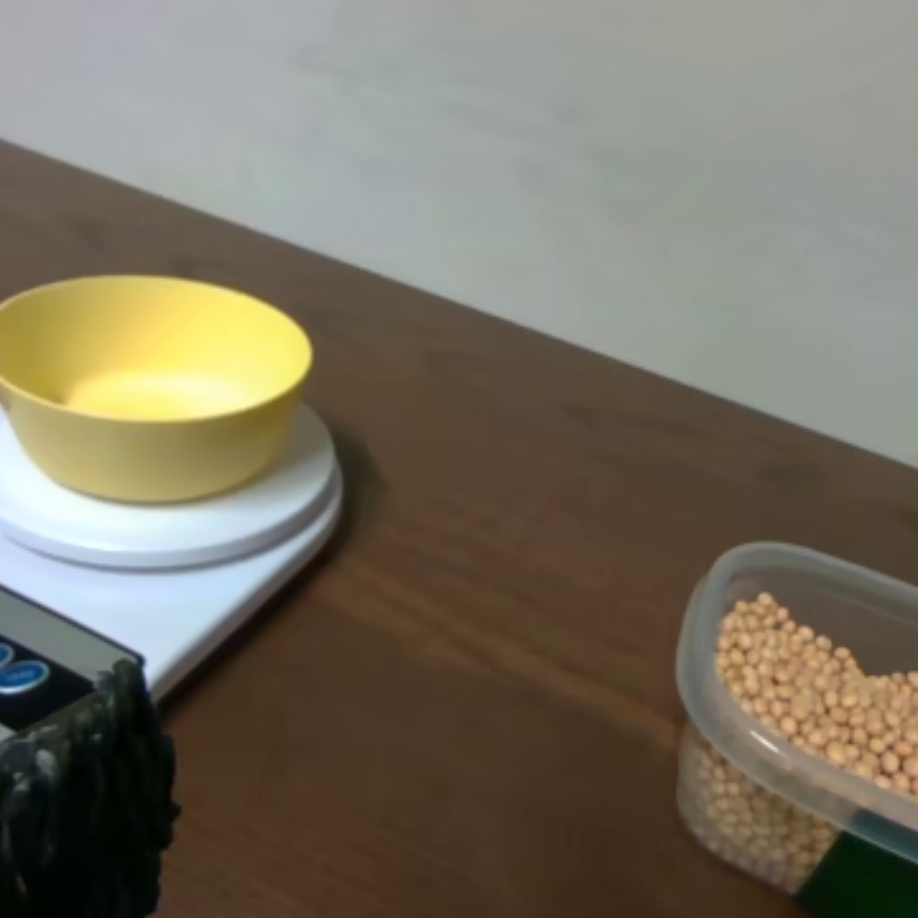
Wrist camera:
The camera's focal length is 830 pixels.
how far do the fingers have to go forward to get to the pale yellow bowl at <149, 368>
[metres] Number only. 0.267
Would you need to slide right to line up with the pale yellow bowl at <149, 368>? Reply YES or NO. NO
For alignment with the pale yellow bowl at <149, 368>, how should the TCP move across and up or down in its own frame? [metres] left by 0.181 and down by 0.043
